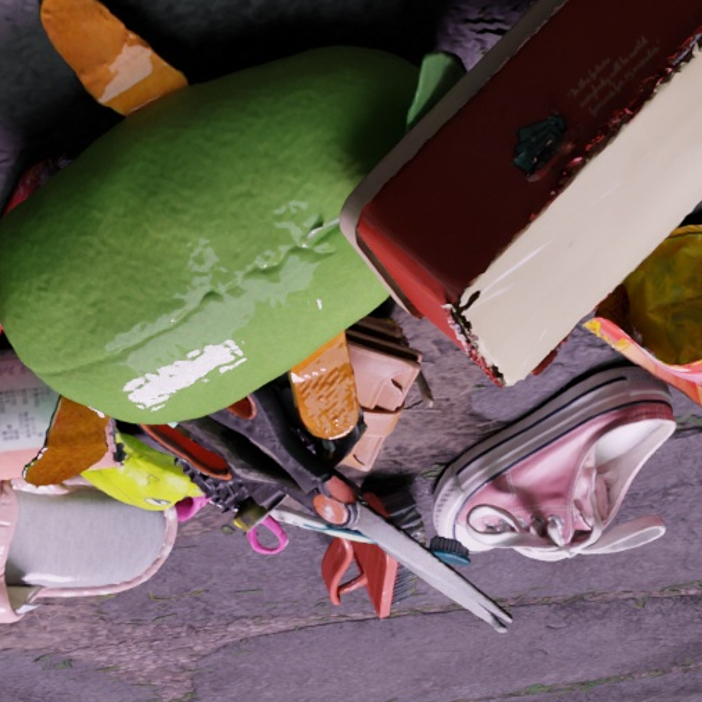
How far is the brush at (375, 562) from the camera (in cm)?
94.7
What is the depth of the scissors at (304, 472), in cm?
60.2
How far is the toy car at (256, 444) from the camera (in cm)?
65.9
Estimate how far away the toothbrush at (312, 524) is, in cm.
87.2
